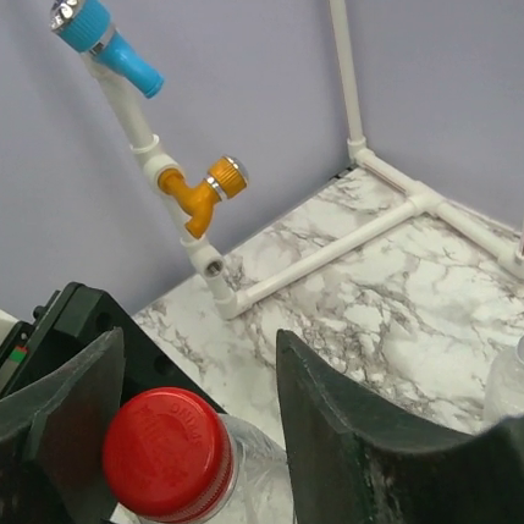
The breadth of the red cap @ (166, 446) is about 3.0 centimeters.
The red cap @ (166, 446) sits 11.0 centimeters from the camera.
